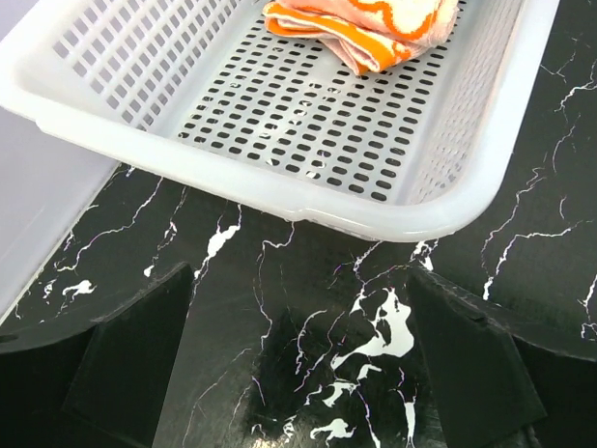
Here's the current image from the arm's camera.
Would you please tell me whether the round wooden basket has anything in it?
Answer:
The basket is actually plastic with straight sides and rounded corners rather than round and wooden, and it does have something in it.
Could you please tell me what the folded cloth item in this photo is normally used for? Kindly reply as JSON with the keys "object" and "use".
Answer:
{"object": "folded cloth", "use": "drying or wiping things"}
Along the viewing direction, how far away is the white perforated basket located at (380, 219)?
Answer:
5 inches.
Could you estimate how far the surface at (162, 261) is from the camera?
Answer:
10 inches.
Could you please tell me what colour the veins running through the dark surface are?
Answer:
The veins running through the dark surface are white.
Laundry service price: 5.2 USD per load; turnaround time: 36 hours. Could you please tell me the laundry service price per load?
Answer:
5.2 USD per load
